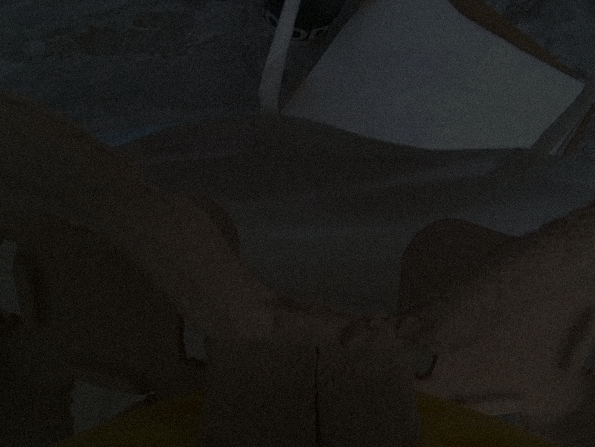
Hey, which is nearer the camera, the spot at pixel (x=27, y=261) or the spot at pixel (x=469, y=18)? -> the spot at pixel (x=27, y=261)
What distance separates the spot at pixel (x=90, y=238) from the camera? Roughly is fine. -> 8 cm
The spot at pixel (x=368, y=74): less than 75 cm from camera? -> yes
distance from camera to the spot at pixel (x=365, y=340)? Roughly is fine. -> 6 cm
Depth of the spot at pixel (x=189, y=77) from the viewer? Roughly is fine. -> 39 cm
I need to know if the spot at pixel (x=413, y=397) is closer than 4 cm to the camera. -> no
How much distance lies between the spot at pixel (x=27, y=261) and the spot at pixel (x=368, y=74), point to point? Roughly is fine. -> 34 cm
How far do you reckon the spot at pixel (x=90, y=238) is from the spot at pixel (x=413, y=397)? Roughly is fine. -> 6 cm
